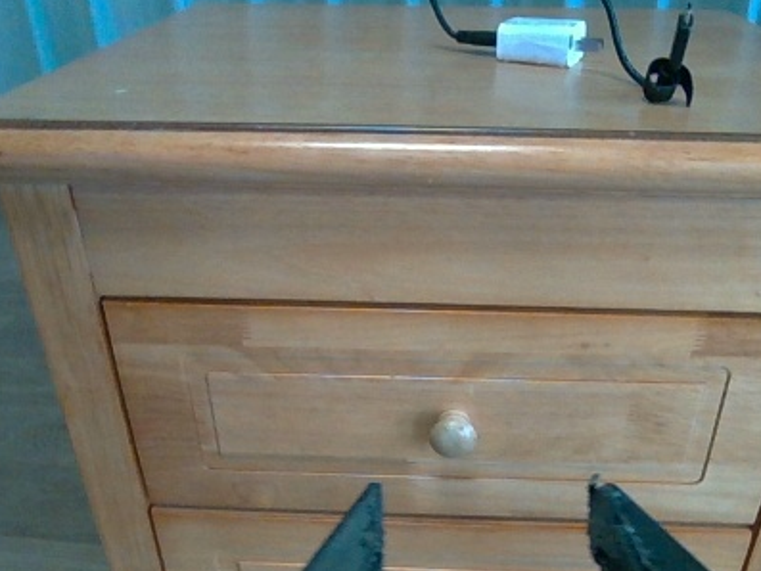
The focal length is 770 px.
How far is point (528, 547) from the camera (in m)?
0.462
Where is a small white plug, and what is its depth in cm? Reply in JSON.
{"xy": [541, 45], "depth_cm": 43.6}
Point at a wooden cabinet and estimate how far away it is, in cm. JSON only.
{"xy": [470, 150], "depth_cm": 32.1}
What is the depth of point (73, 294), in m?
0.378
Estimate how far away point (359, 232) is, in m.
0.352
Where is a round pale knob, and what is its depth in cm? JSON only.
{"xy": [455, 430], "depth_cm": 39.7}
